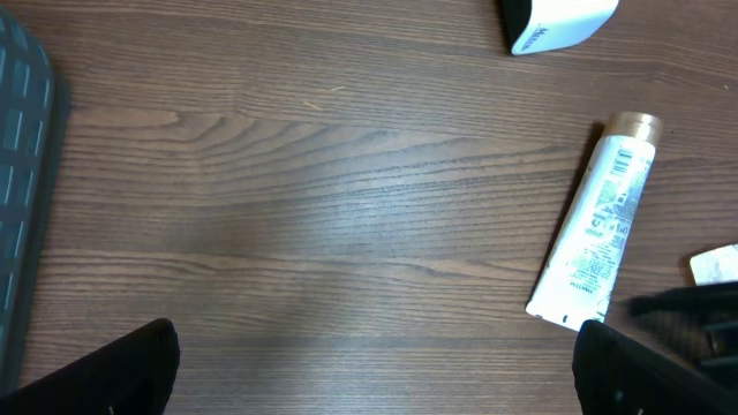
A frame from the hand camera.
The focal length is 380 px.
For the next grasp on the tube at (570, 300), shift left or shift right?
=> Right!
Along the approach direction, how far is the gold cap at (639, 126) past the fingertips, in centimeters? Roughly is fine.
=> About 28 cm along the axis.
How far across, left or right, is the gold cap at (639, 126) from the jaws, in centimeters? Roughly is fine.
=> Close to 25 cm right.
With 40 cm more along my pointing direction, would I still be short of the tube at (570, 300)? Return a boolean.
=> False
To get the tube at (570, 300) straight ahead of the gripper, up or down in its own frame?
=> It's down.
